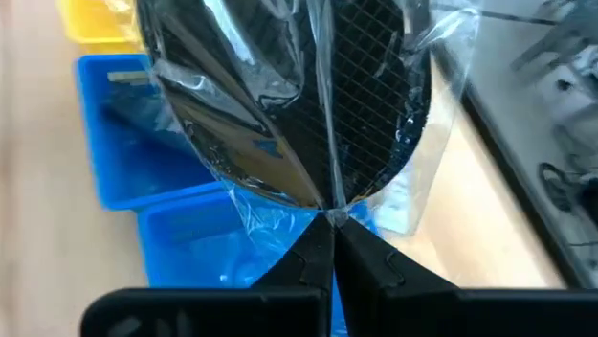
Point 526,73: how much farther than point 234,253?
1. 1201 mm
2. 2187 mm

2

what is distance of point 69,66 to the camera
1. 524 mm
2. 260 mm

2

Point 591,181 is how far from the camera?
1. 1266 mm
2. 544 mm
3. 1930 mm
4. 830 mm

3

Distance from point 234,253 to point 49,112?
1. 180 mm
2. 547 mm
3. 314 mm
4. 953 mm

1

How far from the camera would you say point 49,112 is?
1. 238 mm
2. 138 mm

1

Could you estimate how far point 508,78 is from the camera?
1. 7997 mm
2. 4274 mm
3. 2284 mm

3

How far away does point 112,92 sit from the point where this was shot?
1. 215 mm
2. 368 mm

1

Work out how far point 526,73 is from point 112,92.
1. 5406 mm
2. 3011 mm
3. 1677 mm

2

